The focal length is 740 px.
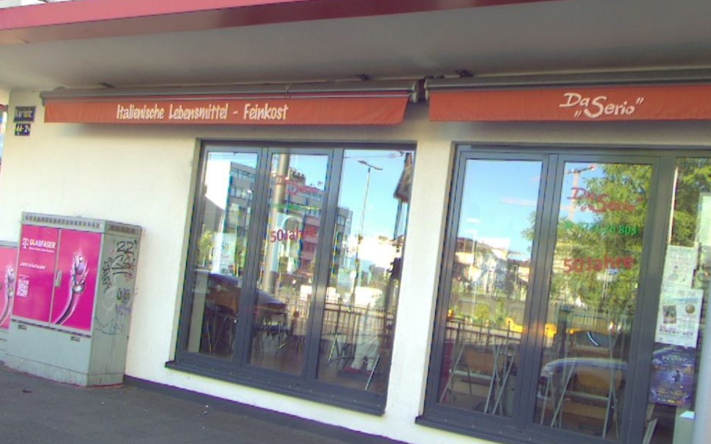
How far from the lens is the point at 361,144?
7032mm

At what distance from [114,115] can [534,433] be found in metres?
5.45

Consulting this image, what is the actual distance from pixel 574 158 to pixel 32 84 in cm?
669

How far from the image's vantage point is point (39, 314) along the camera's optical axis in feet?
27.1

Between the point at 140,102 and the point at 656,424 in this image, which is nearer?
the point at 656,424

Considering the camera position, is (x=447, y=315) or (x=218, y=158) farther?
(x=218, y=158)

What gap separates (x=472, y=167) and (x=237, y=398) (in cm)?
318

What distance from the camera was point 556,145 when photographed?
6006 millimetres

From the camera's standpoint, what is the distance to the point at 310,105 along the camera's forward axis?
6848mm

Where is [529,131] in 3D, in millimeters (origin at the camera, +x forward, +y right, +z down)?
(6125, 1437, -712)

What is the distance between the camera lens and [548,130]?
6050 mm

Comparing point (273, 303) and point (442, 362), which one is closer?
point (442, 362)

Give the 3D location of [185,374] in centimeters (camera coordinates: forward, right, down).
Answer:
(776, -180, 156)

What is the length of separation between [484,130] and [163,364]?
417 cm

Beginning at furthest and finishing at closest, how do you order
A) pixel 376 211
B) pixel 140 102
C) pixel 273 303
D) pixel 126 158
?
pixel 376 211
pixel 273 303
pixel 126 158
pixel 140 102

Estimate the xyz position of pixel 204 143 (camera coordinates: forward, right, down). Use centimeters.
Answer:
(810, -162, -80)

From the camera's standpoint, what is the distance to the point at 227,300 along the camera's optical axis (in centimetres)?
931

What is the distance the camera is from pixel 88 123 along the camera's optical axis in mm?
8436

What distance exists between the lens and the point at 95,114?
27.5 ft

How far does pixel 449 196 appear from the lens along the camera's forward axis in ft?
21.3

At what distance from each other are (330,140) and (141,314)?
9.58ft

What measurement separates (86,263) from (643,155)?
5.65 meters

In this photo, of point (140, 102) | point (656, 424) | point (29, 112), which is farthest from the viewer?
point (29, 112)
